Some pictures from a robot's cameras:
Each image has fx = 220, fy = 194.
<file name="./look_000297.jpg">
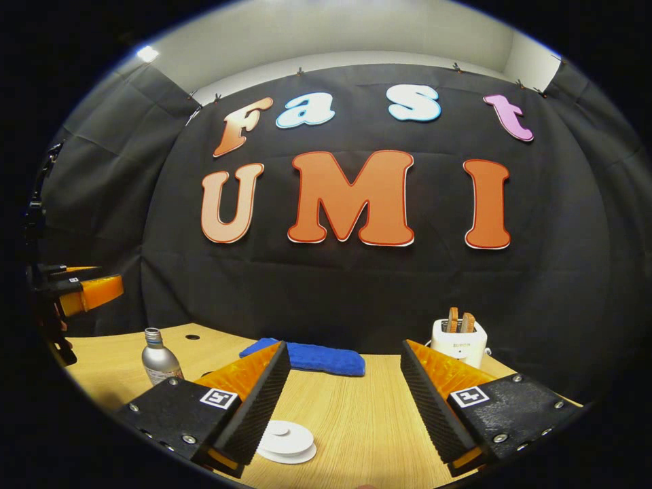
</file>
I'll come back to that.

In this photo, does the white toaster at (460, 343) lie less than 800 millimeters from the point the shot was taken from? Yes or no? Yes
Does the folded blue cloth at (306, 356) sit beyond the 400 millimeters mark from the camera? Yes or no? Yes
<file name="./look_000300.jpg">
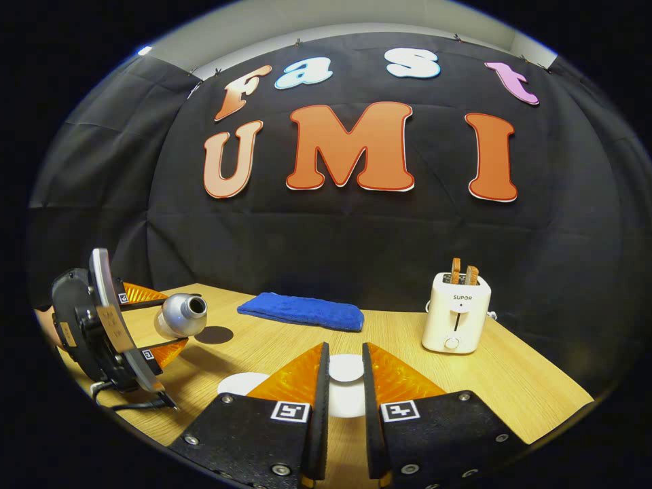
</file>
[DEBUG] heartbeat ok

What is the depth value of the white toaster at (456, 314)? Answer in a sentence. It's about 338 millimeters away.
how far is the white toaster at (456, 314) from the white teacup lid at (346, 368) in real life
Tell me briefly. Looks like 331 millimeters.
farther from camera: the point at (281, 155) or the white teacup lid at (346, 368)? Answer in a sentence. The point at (281, 155) sits farther back.
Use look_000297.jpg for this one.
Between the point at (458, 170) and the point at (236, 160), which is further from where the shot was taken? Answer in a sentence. The more distant is the point at (236, 160).
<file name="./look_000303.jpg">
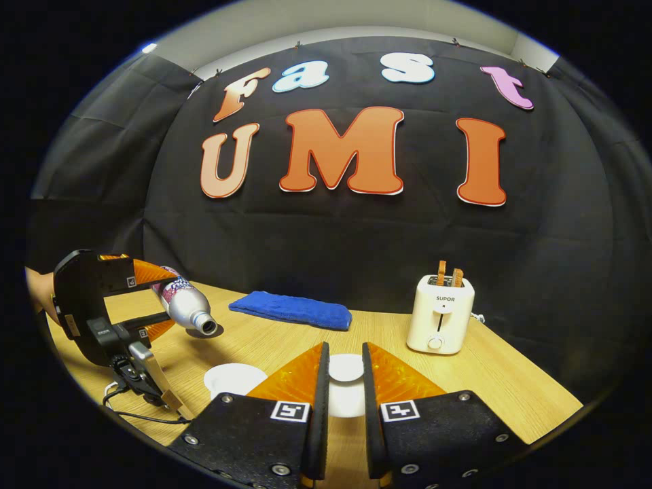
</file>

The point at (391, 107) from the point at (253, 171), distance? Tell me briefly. Close to 543 millimeters.
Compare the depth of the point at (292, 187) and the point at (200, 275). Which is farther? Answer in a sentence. The farther one is the point at (200, 275).
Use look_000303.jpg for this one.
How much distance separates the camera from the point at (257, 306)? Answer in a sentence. It's roughly 642 millimeters from the lens.
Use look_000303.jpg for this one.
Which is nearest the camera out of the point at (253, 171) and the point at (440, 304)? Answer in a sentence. The point at (440, 304) is in front.
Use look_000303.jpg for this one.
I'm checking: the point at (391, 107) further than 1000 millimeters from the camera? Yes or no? No
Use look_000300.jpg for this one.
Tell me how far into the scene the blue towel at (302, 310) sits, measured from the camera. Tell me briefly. Close to 621 millimeters.
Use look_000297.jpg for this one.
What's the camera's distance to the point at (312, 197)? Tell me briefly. Somewhere near 690 millimeters.
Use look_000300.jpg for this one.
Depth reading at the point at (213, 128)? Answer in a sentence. I'd say 808 millimeters.
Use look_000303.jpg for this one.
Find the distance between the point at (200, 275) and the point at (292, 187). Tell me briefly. 640 millimeters or so.
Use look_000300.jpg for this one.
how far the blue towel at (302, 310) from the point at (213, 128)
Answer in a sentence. That's roughly 1004 millimeters.
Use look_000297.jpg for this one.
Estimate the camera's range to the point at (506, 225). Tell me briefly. Roughly 467 millimeters.
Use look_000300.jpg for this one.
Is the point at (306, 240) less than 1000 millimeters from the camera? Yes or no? Yes
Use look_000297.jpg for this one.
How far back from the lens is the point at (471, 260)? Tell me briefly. Somewhere near 516 millimeters.
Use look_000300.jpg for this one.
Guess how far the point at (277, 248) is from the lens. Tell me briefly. Estimated at 737 millimeters.
